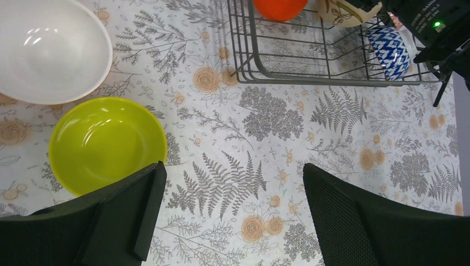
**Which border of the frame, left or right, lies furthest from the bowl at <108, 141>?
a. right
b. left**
a

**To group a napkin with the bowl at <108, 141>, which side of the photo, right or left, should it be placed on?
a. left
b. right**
a

